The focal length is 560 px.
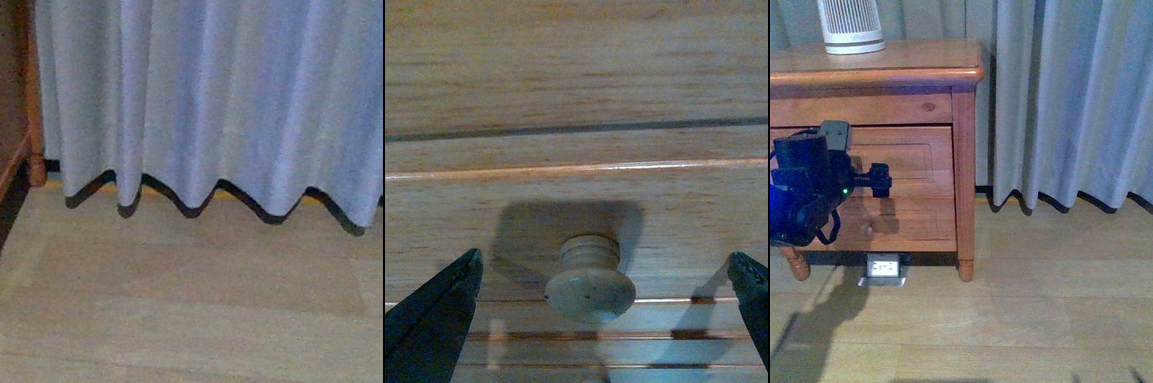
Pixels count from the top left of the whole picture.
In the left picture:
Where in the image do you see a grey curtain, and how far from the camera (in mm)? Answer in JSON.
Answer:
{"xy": [277, 8], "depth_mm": 856}

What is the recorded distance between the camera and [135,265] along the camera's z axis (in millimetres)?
896

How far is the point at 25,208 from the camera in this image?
3.267 feet

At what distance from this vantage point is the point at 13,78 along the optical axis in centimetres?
78.6

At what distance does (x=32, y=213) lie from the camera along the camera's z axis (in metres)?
0.98

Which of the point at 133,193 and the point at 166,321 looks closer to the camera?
the point at 166,321

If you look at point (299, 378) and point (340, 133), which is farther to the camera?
point (340, 133)

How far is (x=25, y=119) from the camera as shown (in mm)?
930

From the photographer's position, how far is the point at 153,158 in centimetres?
104.0

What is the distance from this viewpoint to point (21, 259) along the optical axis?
0.88m

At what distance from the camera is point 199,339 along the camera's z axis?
2.589 ft

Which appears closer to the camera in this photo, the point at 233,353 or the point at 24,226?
the point at 233,353

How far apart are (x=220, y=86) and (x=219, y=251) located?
271mm

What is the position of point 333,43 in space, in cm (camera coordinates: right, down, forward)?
(21.0, -22.1, 84.9)

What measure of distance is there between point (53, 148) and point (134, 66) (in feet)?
0.84

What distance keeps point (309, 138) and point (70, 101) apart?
40.2 centimetres

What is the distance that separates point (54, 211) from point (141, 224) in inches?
6.37

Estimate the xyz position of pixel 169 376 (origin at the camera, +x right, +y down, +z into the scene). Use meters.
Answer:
(-0.030, 0.241, 0.733)
